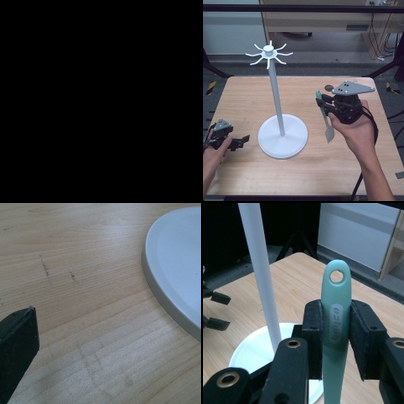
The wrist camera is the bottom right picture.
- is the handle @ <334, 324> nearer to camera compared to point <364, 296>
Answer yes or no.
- yes
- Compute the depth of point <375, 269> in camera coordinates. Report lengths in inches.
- around 62.1 in
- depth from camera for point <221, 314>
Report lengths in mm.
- around 495 mm
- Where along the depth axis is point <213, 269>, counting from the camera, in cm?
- around 150.4 cm
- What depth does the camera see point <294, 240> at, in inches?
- around 63.0 in
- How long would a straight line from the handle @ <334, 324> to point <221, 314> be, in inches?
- around 17.9 in
